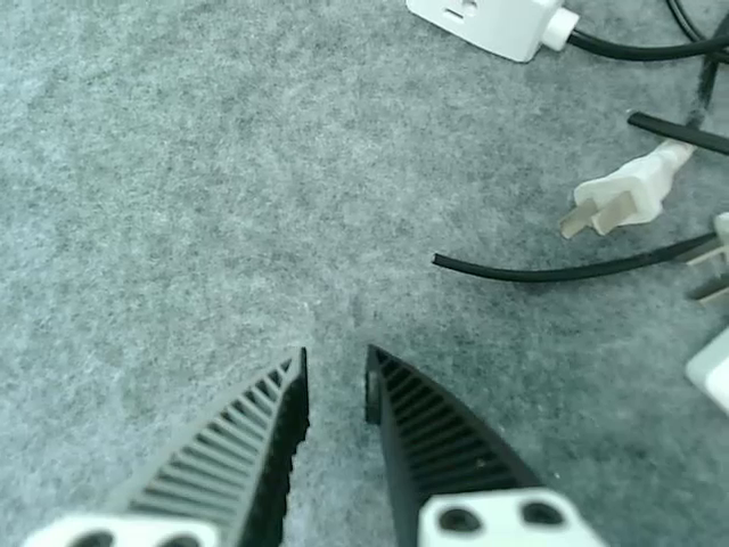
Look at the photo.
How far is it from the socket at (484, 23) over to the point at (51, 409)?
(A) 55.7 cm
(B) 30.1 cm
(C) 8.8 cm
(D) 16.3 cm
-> (D) 16.3 cm
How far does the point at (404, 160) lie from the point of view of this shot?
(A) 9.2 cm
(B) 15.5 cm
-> (B) 15.5 cm
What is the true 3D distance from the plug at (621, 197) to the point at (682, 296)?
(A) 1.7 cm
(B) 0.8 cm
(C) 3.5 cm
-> (C) 3.5 cm
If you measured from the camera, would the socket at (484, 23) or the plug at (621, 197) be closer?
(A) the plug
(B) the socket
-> (A) the plug
